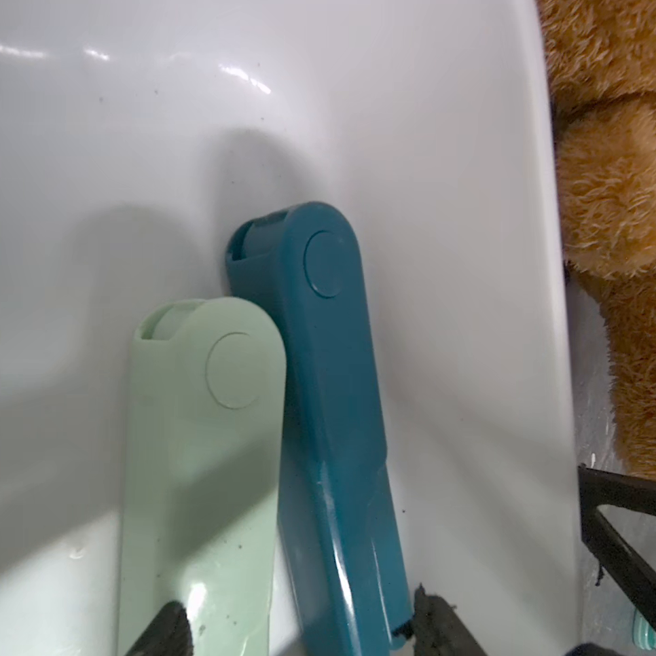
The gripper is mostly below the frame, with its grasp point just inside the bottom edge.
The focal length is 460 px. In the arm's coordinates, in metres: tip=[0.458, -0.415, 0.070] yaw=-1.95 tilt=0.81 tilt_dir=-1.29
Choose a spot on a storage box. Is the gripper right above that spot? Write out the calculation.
Storage box: at (7, 49)
Going straight down, the gripper lands at: (262, 601)
Gap right in the picture ≈ -0.048 m
Gap up in the picture ≈ 0.109 m
Picture right, in the arm's axes = (cos(yaw), sin(yaw)) = (cos(-1.95), sin(-1.95)) = (-0.370, -0.929)
Picture up, in the arm's axes = (-sin(yaw), cos(yaw)) = (0.929, -0.370)
Move = gap right × picture right + gap up × picture up = -0.048 × (-0.370, -0.929) + 0.109 × (0.929, -0.370) = (0.119, 0.004) m
New position = tip + move = (0.458, -0.415) + (0.119, 0.004) = (0.577, -0.411) m
Distance to move = √(0.119² + 0.004²) = 0.119 m
Lined up (within 0.02 m)? 0.119 ≥ 0.02, so no
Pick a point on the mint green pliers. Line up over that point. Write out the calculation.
Mint green pliers: at (197, 441)
Going straight down, the gripper lands at: (262, 601)
Gap right in the picture ≈ -0.017 m
Gap up in the picture ≈ 0.037 m
Picture right, in the arm's axes = (cos(yaw), sin(yaw)) = (cos(-1.95), sin(-1.95)) = (-0.370, -0.929)
Picture up, in the arm's axes = (-sin(yaw), cos(yaw)) = (0.929, -0.370)
Move = gap right × picture right + gap up × picture up = -0.017 × (-0.370, -0.929) + 0.037 × (0.929, -0.370) = (0.041, 0.002) m
New position = tip + move = (0.458, -0.415) + (0.041, 0.002) = (0.499, -0.413) m
Distance to move = √(0.041² + 0.002²) = 0.041 m
Lined up before the move (within 0.02 m)? 0.041 ≥ 0.02, so no
